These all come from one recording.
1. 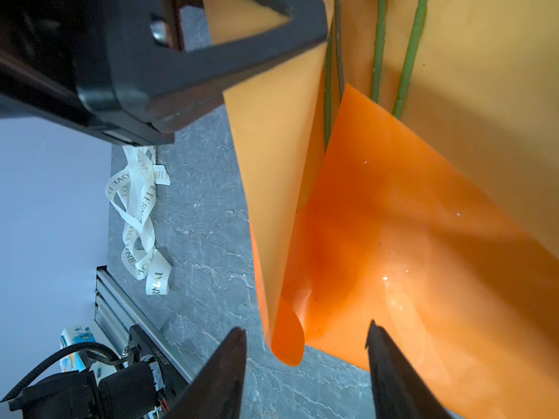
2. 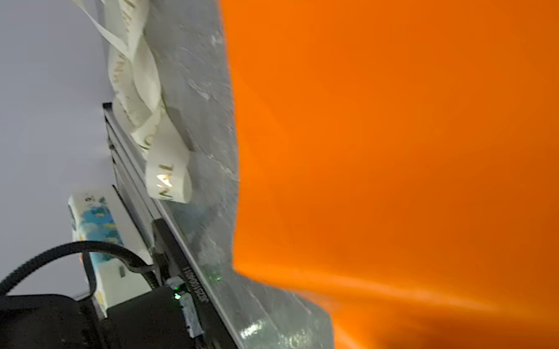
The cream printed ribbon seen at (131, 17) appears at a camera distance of 12.2 inches.
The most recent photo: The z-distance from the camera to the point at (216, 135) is 10.2 inches.
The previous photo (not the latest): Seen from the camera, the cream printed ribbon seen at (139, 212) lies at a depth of 16.3 inches.
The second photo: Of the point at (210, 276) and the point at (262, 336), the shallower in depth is the point at (262, 336).
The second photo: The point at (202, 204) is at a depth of 12.6 inches.
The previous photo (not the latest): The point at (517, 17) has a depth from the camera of 4.3 inches.
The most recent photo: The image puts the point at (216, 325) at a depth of 13.8 inches.
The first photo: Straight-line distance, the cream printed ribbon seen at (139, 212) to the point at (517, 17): 18.0 inches.
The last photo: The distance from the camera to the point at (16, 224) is 26.0 inches.
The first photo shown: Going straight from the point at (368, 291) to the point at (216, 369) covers 4.7 inches.
